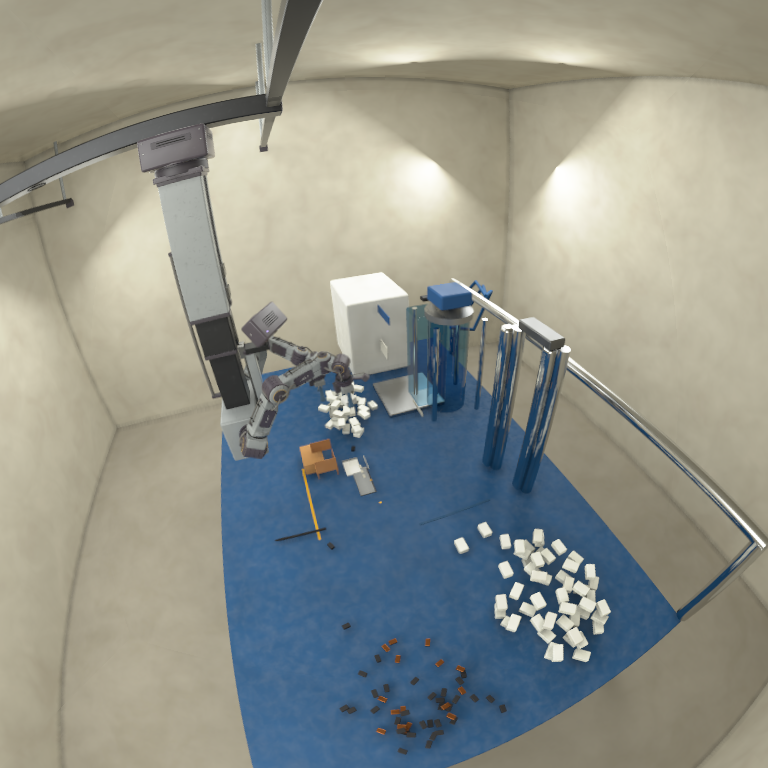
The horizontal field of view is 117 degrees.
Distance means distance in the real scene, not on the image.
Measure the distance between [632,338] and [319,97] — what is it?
3263mm

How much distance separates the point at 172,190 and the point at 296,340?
275.1 cm

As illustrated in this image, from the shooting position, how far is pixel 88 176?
7.062 ft

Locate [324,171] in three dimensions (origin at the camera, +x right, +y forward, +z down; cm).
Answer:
(-52.1, 289.3, -186.0)

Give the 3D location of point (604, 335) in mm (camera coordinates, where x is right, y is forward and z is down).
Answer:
(1887, 2810, -415)

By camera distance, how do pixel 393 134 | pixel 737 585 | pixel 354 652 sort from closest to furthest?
1. pixel 354 652
2. pixel 737 585
3. pixel 393 134

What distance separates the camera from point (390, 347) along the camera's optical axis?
8.327 ft

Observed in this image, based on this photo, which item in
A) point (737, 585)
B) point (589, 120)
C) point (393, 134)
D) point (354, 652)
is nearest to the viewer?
point (354, 652)

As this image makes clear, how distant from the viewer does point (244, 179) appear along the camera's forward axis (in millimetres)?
2710

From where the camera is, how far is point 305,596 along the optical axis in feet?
4.288

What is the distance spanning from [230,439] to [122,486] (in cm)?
232.5

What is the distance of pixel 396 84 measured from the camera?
2604mm

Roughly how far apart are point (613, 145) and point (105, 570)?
5024 millimetres

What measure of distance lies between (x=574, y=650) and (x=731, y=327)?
2.094 metres

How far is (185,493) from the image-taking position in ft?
8.951

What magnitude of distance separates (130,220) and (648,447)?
478.8 centimetres

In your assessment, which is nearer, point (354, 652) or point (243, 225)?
point (354, 652)

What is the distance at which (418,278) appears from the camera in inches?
147.53

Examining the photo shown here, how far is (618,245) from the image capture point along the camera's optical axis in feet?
7.853

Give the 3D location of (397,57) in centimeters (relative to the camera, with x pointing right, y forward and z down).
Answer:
(9.6, 194.7, -231.5)

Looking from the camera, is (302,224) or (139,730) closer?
(139,730)

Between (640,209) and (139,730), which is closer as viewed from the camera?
(139,730)

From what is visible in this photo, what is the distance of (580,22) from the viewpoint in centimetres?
100.6
